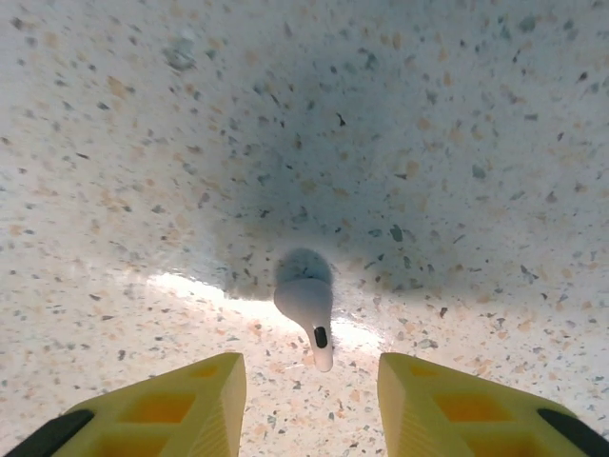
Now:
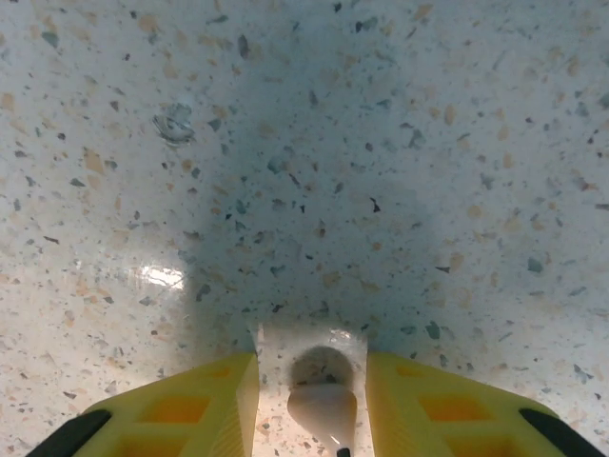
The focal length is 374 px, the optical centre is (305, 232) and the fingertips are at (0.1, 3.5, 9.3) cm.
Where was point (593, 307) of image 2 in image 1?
[532, 210]
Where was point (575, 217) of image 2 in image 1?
[508, 127]
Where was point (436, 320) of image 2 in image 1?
[398, 223]
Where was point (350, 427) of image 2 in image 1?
[326, 313]
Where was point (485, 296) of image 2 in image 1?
[439, 201]
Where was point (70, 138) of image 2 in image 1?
[99, 69]
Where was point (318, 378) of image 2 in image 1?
[301, 279]
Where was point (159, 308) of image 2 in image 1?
[168, 216]
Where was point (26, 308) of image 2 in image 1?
[62, 218]
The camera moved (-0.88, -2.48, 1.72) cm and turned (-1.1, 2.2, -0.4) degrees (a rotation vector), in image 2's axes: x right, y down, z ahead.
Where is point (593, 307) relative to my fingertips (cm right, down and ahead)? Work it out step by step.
Same point in image 1: (532, 210)
Lens distortion: small
Without the rotation = (532, 210) rotated by (1.1, -2.2, 0.4) degrees = (513, 205)
Parallax in y = 205 - 307 = -102 px
Pixels from centre = 205 - 232 = -27 px
Depth = (focal length * move down - pixels from centre * move ahead) / parallax = (374 * (-2.48) - (-27) * 1.72) / (-102) = (-927.52 - (-46.44)) / (-102) = -881.08 / (-102) = 8.6 cm
Right of the camera = (x - centre x) * depth / focal length = (593 - 305) * 8.6 / 374 = 6.6 cm
Down from the camera = (y - centre y) * depth / focal length = (307 - 232) * 8.6 / 374 = 1.7 cm
From the fingertips = (right, down, depth) - fingertips = (6.6, 1.7, 8.6) - (0.1, 3.5, 9.3) = (6.5, -1.8, -0.7) cm
Would closing now pinch that exact spot? no
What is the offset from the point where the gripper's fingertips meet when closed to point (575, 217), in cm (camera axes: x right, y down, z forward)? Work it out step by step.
Same point in image 1: (508, 127)
Lens distortion: small
Without the rotation = (508, 127) rotated by (1.1, -2.2, 0.4) degrees = (492, 123)
Parallax in y = 123 - 217 = -94 px
Pixels from centre = 123 - 232 = -109 px
Depth = (focal length * move down - pixels from centre * move ahead) / parallax = (374 * (-2.48) - (-109) * 1.72) / (-94) = (-927.52 - (-187.48)) / (-94) = -740.04 / (-94) = 7.9 cm
Right of the camera = (x - centre x) * depth / focal length = (575 - 305) * 7.9 / 374 = 5.7 cm
Down from the camera = (y - centre y) * depth / focal length = (217 - 232) * 7.9 / 374 = -0.3 cm
From the fingertips = (right, down, depth) - fingertips = (5.7, -0.3, 7.9) - (0.1, 3.5, 9.3) = (5.6, -3.8, -1.4) cm
Would closing now pinch that exact spot? no
